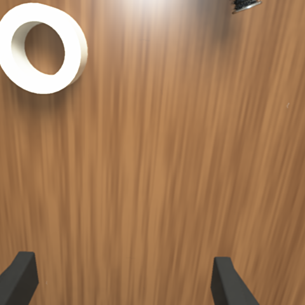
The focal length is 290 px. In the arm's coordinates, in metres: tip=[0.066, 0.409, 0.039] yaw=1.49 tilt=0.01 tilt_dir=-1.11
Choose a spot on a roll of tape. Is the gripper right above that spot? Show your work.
Roll of tape: pixel (16, 52)
Where the gripper would land: (137, 176)
Error right in the image: about -0.073 m
Error up in the image: about 0.086 m
Image right, in the arm's axes = (cos(yaw), sin(yaw)) = (cos(1.49), sin(1.49)) = (0.081, 0.997)
Image up, in the arm's axes = (-sin(yaw), cos(yaw)) = (-0.997, 0.081)
Move = error right * image right + error up * image up = -0.073 * (0.081, 0.997) + 0.086 * (-0.997, 0.081) = (-0.092, -0.066) m
New position = tip + move = (0.066, 0.409) + (-0.092, -0.066) = (-0.026, 0.343) m
Length of the move = sqrt((-0.092)^2 + (-0.066)^2) = 0.113 m
Lined up (within 0.02 m)? 0.113 >= 0.02, so no
